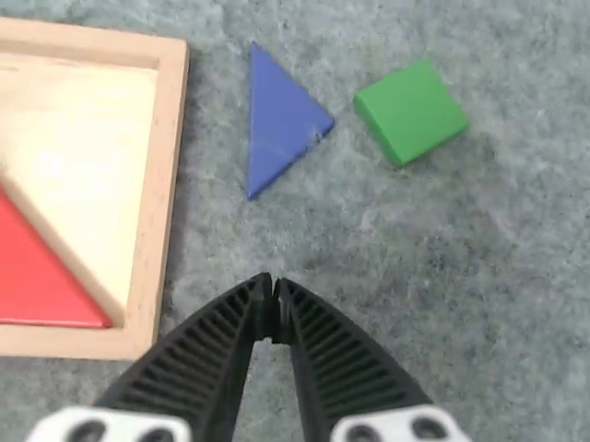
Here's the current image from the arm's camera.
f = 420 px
Of the two, the spot at column 94, row 101 and the spot at column 526, row 59, which one is farther back?
Answer: The spot at column 526, row 59 is deeper.
In this image, which is closer: the spot at column 269, row 427 or the spot at column 396, row 156?
Answer: The spot at column 269, row 427 is in front.
I need to know: is the spot at column 277, row 367 over 90 mm from the camera? Write 1 for yes and 0 for no.
Answer: 1
In terms of depth, which comes first from the camera: the spot at column 404, row 51 or the spot at column 495, row 403?
Answer: The spot at column 495, row 403, I think.
How far is the spot at column 269, row 427 from the spot at column 495, row 403 in mm?
Answer: That's roughly 88 mm.
